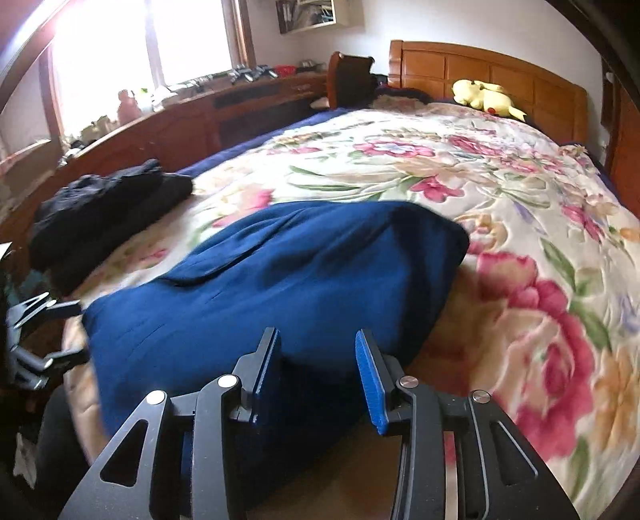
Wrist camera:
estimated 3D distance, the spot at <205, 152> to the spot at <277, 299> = 116.1 centimetres
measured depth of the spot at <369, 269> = 15.6 centimetres
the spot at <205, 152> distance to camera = 100.2 centimetres
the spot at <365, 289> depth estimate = 14.7 centimetres
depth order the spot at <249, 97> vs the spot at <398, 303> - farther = The spot at <249, 97>
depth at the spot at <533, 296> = 17.3 centimetres
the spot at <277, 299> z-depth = 14.4 centimetres
